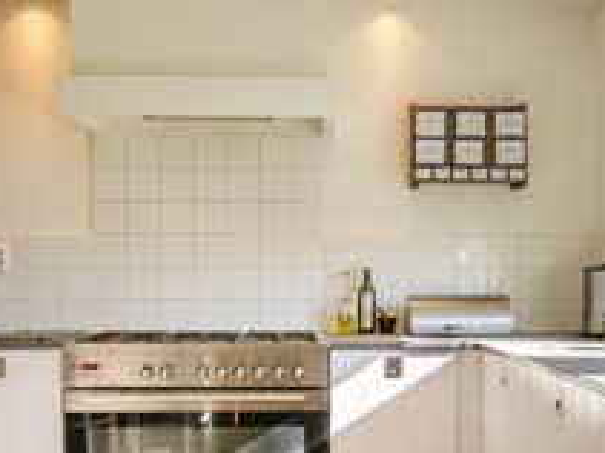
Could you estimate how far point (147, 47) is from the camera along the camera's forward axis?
10.7ft

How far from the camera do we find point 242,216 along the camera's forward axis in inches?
147

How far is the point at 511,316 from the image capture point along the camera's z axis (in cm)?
362

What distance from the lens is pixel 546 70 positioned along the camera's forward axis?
3.85 m

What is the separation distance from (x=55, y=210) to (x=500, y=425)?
1944 mm

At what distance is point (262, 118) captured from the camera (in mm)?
3299

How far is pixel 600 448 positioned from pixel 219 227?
2030 mm

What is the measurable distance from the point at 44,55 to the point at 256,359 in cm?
155

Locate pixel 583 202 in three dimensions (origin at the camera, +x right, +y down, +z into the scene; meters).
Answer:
(1.18, -0.10, 3.83)

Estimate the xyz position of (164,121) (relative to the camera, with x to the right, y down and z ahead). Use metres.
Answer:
(-0.51, -0.38, 3.38)

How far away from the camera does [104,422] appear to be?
3167 millimetres

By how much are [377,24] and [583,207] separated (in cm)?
115

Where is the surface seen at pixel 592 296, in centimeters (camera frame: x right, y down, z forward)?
(115, 28, 361)

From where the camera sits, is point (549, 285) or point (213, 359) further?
point (549, 285)

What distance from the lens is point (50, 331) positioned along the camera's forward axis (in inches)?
142

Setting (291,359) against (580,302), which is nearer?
(291,359)

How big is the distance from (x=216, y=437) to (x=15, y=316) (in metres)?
1.06

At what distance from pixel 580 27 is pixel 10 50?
2362mm

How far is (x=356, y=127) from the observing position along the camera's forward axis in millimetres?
3794

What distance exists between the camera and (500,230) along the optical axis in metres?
3.80
